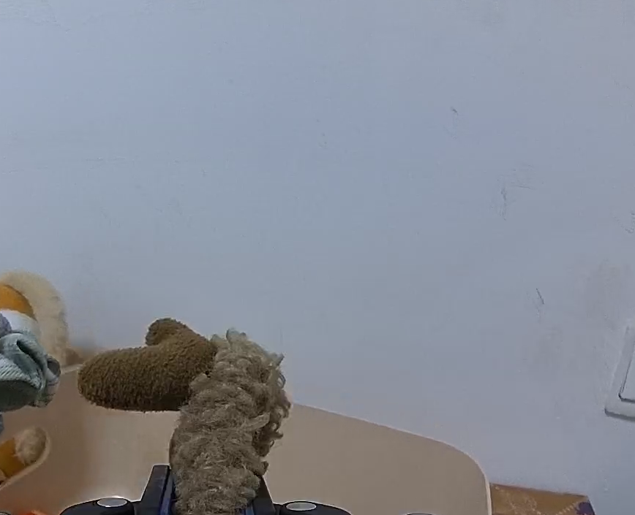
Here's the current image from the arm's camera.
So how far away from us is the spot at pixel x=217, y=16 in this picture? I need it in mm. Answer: It's about 451 millimetres away.
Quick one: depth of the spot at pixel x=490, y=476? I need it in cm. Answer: It's 48.2 centimetres away.
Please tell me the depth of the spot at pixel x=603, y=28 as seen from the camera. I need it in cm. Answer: 40.3 centimetres, roughly.
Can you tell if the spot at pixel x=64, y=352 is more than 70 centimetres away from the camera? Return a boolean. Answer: false
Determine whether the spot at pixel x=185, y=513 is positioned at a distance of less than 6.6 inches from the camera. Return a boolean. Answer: true
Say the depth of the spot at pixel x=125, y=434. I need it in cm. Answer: Around 37.7 centimetres.
